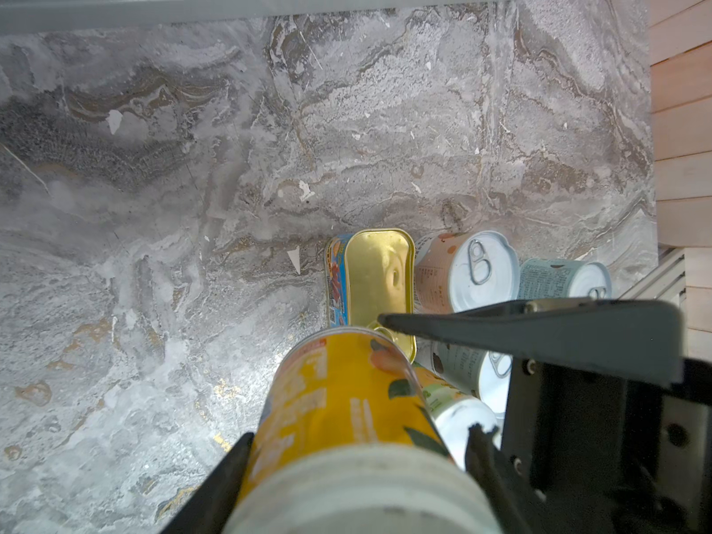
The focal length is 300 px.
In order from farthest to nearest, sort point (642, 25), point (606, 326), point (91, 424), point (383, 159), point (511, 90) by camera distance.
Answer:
point (642, 25)
point (511, 90)
point (383, 159)
point (91, 424)
point (606, 326)

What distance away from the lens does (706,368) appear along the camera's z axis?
0.08 m

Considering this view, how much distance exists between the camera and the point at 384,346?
11.0 centimetres

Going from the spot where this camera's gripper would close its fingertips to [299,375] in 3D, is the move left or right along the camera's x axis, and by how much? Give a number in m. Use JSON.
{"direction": "left", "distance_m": 0.018}

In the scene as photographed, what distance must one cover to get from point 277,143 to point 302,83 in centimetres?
4.6

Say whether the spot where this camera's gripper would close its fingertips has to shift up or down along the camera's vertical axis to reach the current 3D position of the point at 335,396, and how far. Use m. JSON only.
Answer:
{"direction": "up", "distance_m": 0.021}

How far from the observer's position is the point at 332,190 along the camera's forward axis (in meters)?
0.24

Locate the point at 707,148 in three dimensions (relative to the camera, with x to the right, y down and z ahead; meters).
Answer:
(0.522, -0.165, 0.442)

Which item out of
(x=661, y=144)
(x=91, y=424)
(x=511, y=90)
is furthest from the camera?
(x=661, y=144)

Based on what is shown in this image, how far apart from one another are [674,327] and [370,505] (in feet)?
0.29

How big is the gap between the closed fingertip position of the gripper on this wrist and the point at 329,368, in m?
0.03

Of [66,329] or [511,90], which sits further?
[511,90]

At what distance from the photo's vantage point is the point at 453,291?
0.721 feet

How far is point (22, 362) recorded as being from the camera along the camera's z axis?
0.17m

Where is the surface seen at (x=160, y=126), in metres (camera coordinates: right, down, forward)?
(-0.121, -0.082, 0.191)

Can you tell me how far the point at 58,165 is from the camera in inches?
6.81

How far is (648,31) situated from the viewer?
0.40 m

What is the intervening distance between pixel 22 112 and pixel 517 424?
0.945 feet

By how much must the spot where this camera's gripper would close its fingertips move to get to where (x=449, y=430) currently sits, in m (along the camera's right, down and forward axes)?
(0.062, 0.050, 0.106)

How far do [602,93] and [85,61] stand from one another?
0.51 metres

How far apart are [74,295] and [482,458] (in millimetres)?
227

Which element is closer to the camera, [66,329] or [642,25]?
[66,329]

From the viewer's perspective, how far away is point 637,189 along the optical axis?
1.395 feet

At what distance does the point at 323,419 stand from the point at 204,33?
231 mm

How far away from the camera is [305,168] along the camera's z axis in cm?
22.9

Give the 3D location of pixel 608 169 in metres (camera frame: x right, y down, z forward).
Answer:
(0.332, -0.119, 0.391)

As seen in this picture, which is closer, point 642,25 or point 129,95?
point 129,95
